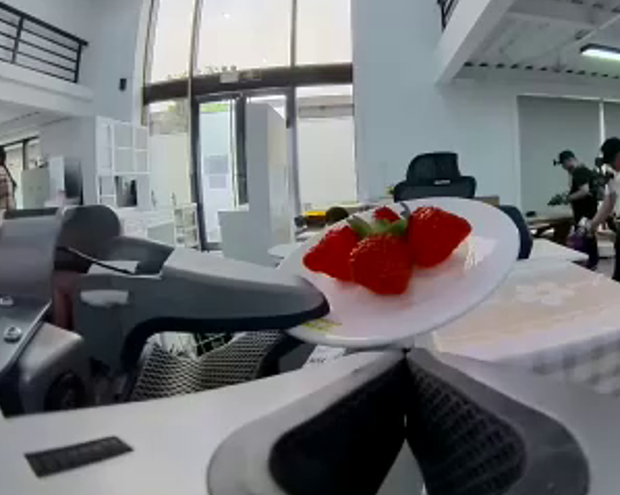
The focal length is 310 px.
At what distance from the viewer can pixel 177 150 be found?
15.935 feet

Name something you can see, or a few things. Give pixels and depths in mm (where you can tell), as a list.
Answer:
- plate [432,288]
- table [577,313]: 588 mm

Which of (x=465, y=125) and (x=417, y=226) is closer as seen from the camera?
(x=417, y=226)

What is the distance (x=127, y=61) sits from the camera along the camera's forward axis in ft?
14.379

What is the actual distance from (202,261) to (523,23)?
3644 millimetres

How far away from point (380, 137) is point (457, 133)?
108.2 centimetres

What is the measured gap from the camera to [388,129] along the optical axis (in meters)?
3.931

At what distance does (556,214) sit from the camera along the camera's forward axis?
133.97 inches

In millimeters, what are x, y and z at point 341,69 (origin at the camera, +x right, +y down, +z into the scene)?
(340, -2556, 4081)

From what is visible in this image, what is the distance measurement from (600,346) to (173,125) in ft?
18.274

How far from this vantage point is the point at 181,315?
0.133 m

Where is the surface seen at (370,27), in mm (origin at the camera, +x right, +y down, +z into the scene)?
(685, -3056, 3672)

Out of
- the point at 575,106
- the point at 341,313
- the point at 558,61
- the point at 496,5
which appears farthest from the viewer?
the point at 575,106

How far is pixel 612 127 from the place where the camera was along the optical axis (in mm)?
3185

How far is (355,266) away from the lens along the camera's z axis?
154 millimetres

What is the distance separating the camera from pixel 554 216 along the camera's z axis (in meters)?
3.277

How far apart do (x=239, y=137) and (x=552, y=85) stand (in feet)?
15.823

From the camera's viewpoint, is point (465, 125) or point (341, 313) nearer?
point (341, 313)
